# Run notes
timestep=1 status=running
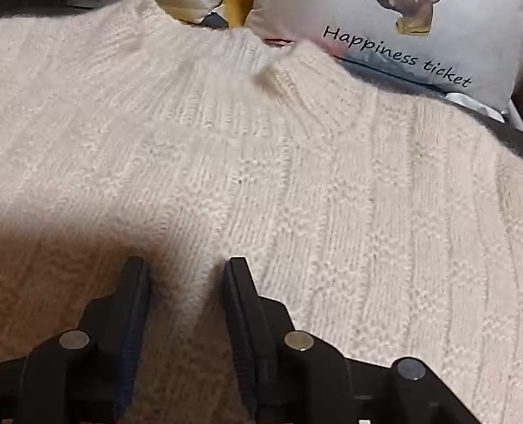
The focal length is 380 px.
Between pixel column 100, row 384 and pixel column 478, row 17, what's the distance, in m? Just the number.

0.689

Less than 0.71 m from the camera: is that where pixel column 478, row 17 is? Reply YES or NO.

YES.

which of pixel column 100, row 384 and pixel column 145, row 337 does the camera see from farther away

pixel column 145, row 337

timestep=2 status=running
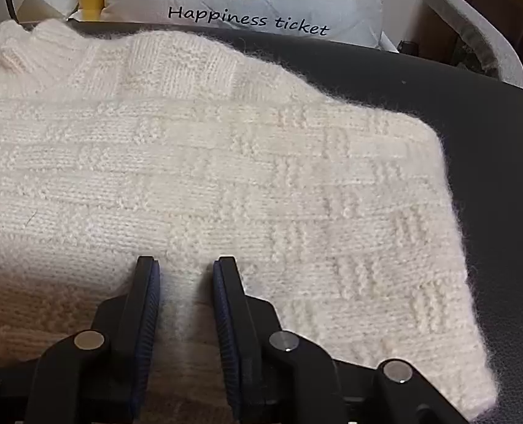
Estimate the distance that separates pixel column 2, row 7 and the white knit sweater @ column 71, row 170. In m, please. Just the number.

0.628

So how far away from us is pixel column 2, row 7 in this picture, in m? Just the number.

0.491

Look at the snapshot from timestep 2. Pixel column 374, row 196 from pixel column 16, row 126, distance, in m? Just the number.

0.158

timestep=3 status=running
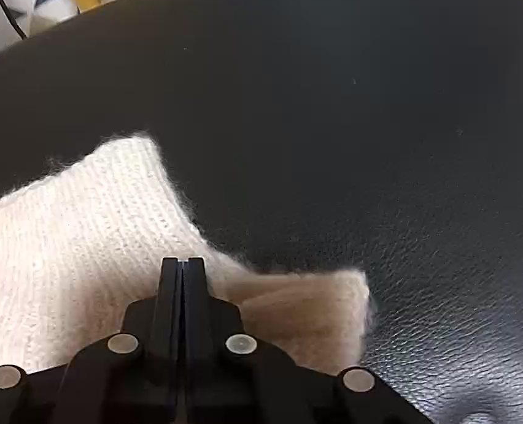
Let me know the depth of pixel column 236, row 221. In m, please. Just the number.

0.145

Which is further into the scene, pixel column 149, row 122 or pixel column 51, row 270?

pixel column 149, row 122

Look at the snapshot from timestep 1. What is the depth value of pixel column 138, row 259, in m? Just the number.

0.108

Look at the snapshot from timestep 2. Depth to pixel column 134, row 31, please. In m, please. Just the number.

0.197

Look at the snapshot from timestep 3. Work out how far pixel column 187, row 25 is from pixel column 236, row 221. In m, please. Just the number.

0.153

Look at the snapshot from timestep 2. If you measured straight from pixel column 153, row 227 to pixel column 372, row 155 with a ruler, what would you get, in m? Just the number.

0.099

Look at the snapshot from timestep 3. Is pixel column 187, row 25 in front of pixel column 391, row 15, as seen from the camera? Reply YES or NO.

NO.

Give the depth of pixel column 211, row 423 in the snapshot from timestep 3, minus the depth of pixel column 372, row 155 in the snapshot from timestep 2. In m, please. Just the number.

-0.096

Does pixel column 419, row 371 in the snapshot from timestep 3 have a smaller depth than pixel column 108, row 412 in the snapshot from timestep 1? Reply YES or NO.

NO.

